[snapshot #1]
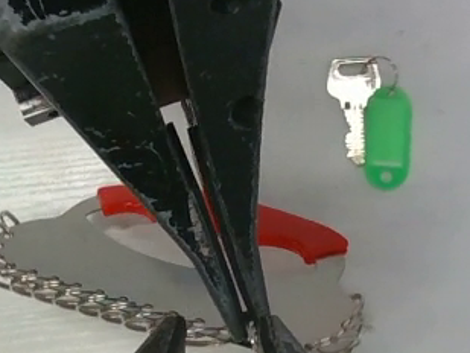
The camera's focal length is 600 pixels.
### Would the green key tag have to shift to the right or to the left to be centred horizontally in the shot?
Left

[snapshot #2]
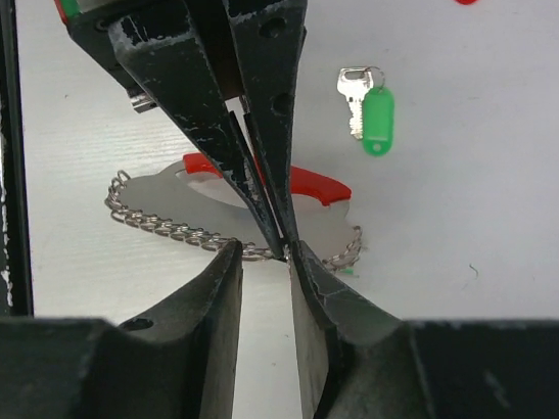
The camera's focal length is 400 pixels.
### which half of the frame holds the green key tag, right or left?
Right

